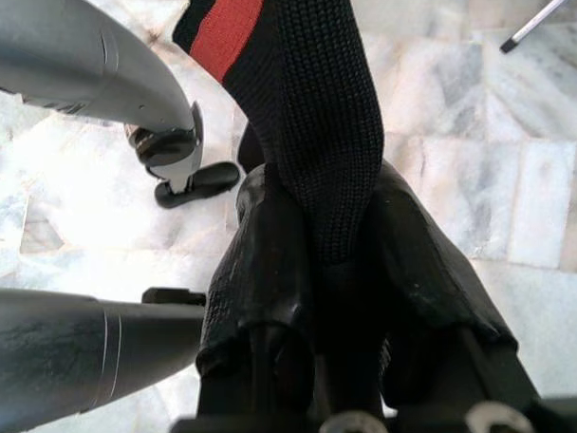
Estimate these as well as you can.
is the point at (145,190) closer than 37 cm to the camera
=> no
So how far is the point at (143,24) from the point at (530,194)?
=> They're about 98.8 cm apart.
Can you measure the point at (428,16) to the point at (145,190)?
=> It's about 79.8 cm.
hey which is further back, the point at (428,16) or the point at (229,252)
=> That's the point at (428,16).
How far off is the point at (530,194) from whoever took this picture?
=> Depth: 85.0 cm.
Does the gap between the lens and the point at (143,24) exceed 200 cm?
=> no
